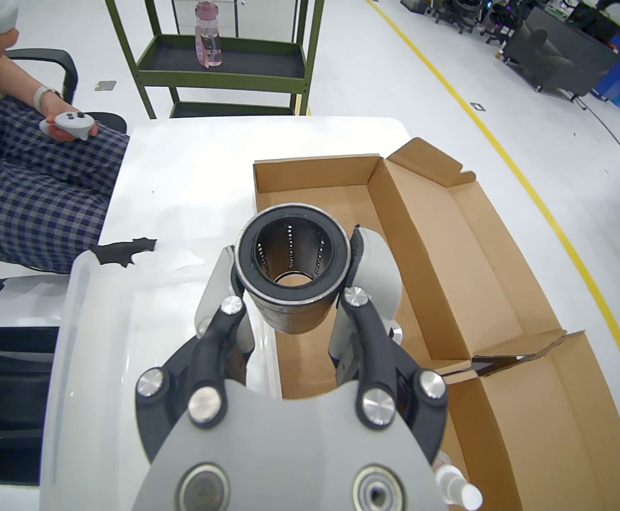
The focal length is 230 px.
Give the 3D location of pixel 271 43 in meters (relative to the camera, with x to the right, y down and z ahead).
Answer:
(-0.134, -0.892, 0.978)

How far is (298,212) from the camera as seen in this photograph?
0.382ft

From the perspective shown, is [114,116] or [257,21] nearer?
[114,116]

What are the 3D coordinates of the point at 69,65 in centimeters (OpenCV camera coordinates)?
(-60.6, -47.6, 54.3)

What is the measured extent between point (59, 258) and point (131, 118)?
1.253 m

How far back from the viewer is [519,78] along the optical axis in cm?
218.1

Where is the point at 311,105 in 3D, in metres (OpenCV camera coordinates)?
(0.065, -0.930, 1.513)

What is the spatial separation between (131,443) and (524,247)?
5.372 ft

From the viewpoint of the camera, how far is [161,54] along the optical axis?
0.892 m

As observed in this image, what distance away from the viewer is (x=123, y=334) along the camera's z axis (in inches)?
11.17

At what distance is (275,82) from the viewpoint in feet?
2.768

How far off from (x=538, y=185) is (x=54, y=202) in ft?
7.389

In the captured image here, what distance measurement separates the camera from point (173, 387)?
0.227ft

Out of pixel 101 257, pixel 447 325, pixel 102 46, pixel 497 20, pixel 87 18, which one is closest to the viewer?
pixel 101 257

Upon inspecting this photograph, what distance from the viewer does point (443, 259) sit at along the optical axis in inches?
12.11

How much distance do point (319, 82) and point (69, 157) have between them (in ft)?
5.529

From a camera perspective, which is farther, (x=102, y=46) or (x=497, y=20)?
(x=497, y=20)

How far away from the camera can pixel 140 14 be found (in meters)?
1.986

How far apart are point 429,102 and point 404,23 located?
171.9cm

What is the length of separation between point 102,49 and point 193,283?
2.493m

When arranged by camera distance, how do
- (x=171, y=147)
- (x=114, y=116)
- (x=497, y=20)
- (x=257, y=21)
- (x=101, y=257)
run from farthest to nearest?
(x=497, y=20)
(x=257, y=21)
(x=114, y=116)
(x=171, y=147)
(x=101, y=257)

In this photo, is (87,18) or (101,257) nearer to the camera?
(101,257)

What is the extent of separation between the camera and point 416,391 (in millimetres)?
65
